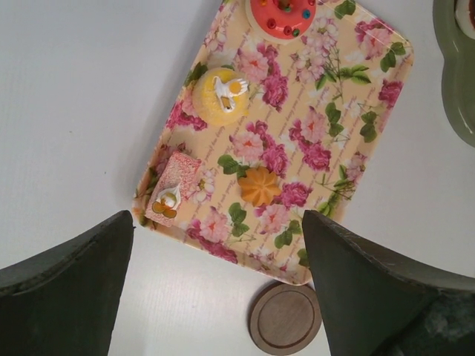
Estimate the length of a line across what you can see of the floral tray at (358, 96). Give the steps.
Physical size ≈ 21.5 cm
Edges: (183, 83), (365, 167)
Apparent size = √((365 − 183)² + (167 − 83)²) = 200 px
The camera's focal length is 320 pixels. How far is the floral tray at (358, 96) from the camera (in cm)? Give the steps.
Depth = focal length × physical size ÷ apparent size = 320 × 21.5 ÷ 200 = 34.4 cm
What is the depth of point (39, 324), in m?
0.071
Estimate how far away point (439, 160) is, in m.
0.387
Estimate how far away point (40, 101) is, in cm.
28.6
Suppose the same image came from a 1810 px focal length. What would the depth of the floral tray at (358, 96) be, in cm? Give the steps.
Depth = focal length × physical size ÷ apparent size = 1810 × 21.5 ÷ 200 = 194.6 cm
